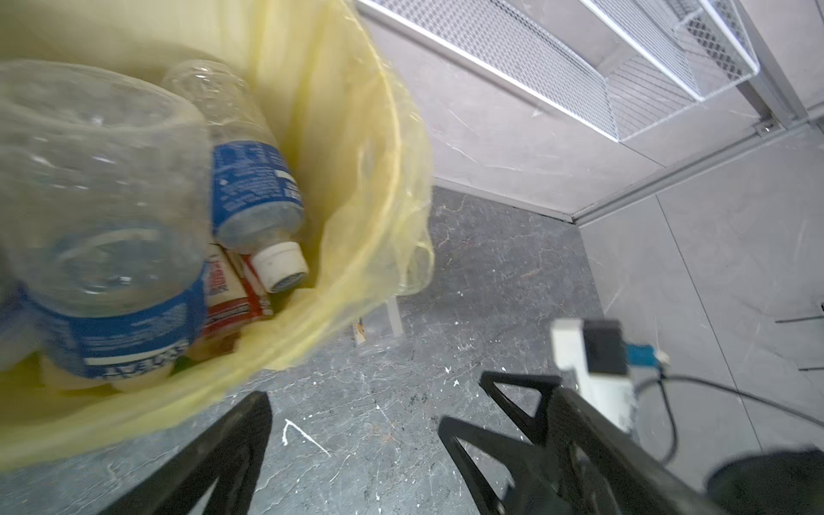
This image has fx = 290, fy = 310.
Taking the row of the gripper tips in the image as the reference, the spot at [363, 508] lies below it.
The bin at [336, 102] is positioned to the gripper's left.
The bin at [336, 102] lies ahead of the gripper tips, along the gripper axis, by 0.178 metres.
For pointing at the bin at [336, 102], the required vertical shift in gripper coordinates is up.
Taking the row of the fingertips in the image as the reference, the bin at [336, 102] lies above it.
